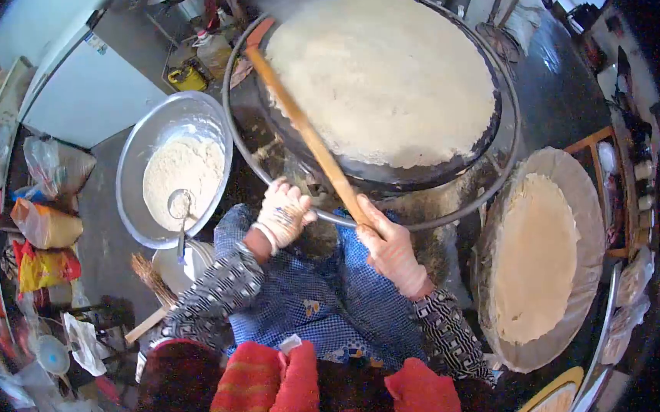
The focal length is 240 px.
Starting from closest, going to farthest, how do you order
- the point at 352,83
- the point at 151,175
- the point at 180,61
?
the point at 352,83 < the point at 151,175 < the point at 180,61

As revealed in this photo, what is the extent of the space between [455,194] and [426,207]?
14.9cm

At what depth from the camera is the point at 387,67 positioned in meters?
0.460

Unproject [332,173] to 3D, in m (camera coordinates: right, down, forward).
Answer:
(0.005, -0.056, 0.399)

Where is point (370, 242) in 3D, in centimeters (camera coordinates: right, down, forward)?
(6.2, 5.5, 35.6)

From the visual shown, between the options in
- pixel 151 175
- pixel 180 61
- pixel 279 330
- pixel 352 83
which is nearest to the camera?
pixel 279 330

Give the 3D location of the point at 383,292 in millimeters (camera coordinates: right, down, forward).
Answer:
(110, 175, 451)

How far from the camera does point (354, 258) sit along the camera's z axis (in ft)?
1.662

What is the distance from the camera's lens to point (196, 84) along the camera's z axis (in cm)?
101.0

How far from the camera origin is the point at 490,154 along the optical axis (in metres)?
0.450

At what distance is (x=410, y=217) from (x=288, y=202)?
0.665 meters

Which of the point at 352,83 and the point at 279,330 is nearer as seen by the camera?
the point at 279,330

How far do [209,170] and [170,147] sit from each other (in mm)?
232

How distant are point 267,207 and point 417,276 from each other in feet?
0.987

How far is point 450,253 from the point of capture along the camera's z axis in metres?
0.875

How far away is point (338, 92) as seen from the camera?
0.460 metres

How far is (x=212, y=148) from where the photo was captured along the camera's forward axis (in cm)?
77.1

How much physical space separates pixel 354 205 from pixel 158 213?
74.3 centimetres

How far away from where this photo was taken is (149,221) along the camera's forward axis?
0.698 metres

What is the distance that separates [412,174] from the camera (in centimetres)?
44.3

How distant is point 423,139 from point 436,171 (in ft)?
0.226
